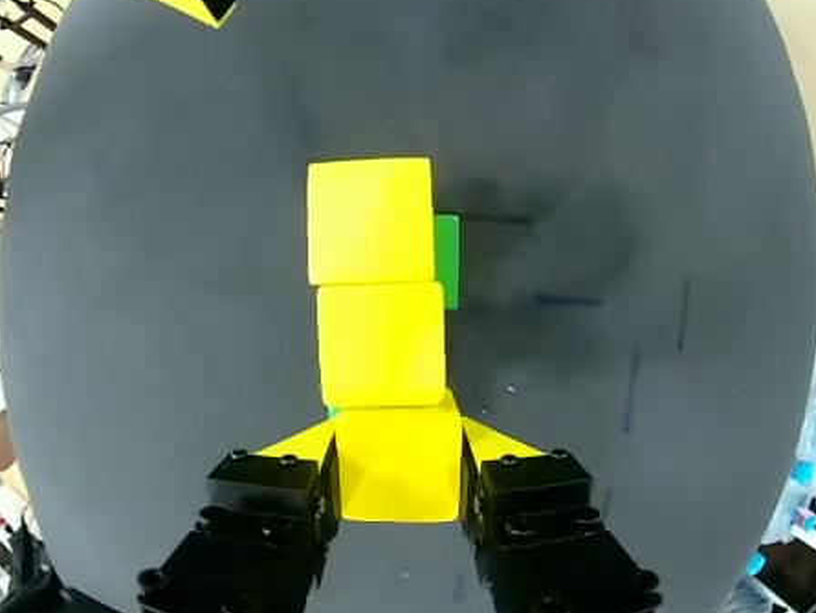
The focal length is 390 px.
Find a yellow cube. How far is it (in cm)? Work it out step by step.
Location: (371, 208)
Opposite edges: (367, 161), (372, 284)
Span in the image = sqrt((372 - 367)**2 + (284 - 161)**2) = 123 px
Physical span ~ 3.0 cm
Depth = focal length * physical span / span in the image = 390 * 3.0 / 123 = 9.5 cm
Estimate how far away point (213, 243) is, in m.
0.179
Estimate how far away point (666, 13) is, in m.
0.176
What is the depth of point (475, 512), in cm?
7.2
